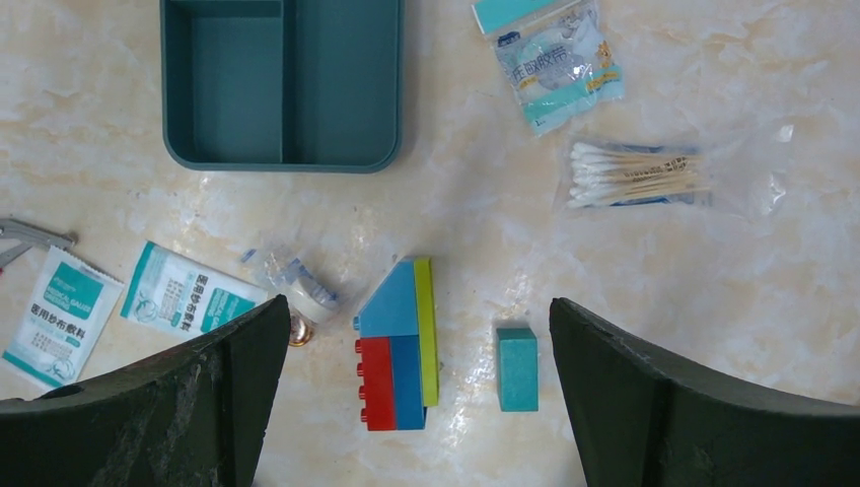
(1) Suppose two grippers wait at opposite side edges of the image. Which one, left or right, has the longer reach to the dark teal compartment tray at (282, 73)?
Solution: right
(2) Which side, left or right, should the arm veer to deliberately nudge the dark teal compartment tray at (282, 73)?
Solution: left
